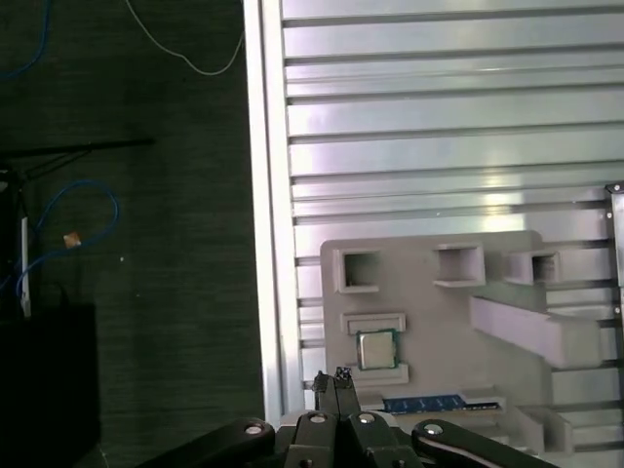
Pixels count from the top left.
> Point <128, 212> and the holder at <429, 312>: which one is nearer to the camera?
The holder at <429, 312>
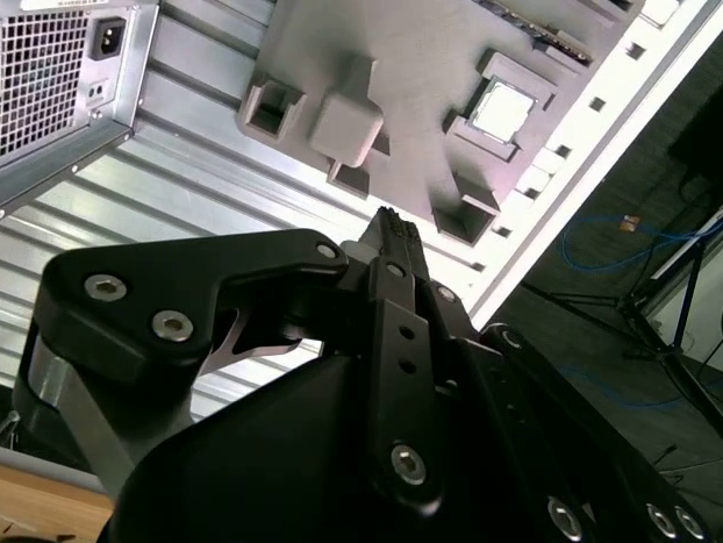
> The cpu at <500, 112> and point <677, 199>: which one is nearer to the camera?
The cpu at <500, 112>
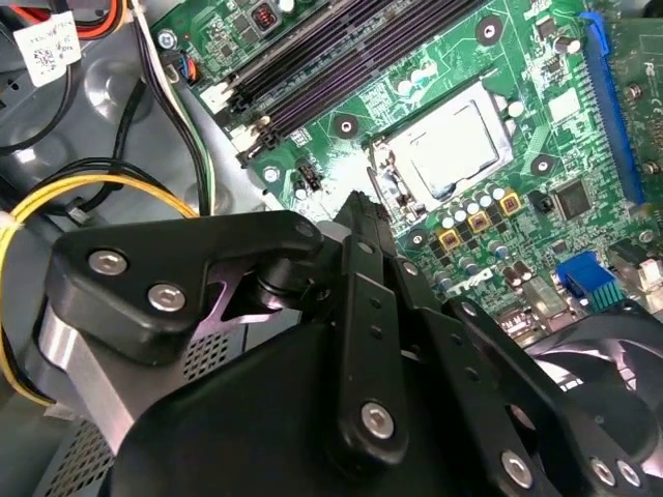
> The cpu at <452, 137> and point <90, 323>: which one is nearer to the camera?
Point <90, 323>
